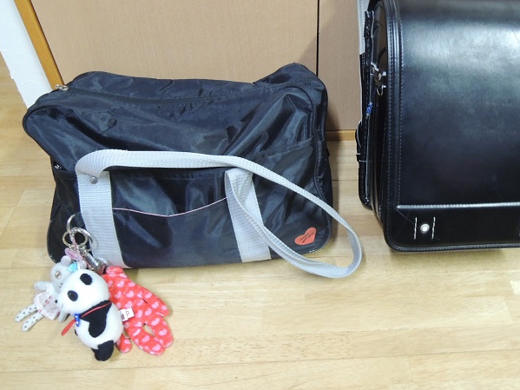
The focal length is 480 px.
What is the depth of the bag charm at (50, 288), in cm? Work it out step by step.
Edge pixels: (68, 254), (24, 331)
True size ≈ 11.8 cm
Apparent size = sqrt((68 - 24)^2 + (331 - 254)^2) = 89 px
Distance = focal length * true size / apparent size = 480 * 11.8 / 89 = 63.6 cm
